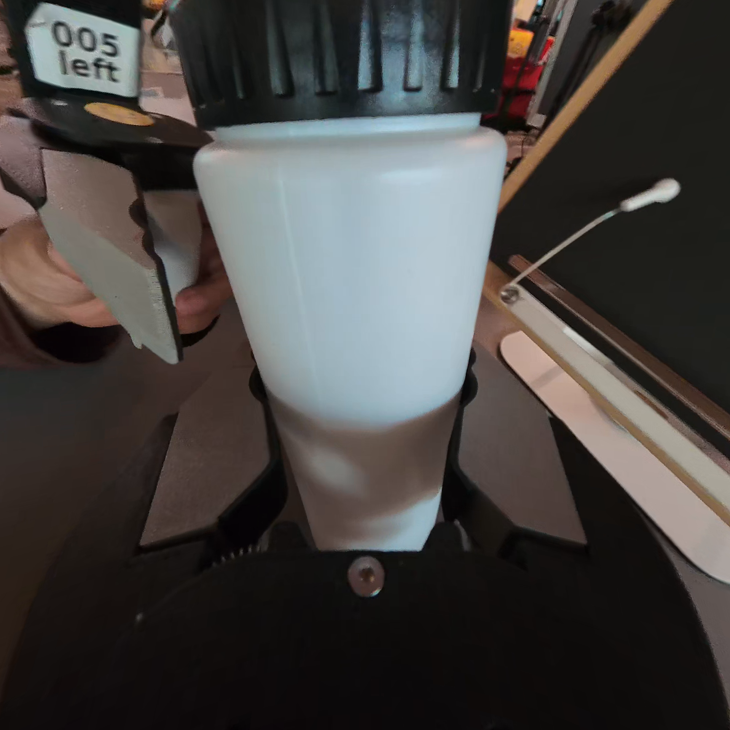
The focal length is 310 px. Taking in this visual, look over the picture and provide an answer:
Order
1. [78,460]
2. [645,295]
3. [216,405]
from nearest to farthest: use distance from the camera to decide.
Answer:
[216,405]
[645,295]
[78,460]

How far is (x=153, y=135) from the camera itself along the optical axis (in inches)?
5.59

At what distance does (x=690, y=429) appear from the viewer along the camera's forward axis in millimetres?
152

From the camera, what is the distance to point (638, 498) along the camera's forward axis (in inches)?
8.67

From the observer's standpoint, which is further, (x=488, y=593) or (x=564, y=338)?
(x=564, y=338)

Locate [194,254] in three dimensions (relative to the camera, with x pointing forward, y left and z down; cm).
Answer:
(16.2, 9.0, -5.8)

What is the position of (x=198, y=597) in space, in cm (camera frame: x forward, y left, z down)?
(4.7, 2.6, 3.6)

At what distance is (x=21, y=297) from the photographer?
18.1 cm

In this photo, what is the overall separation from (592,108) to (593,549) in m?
0.260

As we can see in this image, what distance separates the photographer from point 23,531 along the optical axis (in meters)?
0.167

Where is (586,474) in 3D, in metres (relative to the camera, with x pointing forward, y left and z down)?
(0.071, -0.051, 0.026)

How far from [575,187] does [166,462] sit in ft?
0.852

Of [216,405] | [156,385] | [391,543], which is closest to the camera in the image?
[216,405]

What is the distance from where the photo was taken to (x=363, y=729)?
36 mm

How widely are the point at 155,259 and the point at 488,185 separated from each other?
3.65 inches

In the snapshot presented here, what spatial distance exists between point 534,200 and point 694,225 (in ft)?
0.287

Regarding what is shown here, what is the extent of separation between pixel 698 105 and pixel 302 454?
0.864ft

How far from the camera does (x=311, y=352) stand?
75mm

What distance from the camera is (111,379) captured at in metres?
0.232

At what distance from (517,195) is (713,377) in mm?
160

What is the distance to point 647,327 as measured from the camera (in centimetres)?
16.8

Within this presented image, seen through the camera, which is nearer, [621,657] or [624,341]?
[621,657]

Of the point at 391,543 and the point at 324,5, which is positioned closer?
the point at 324,5
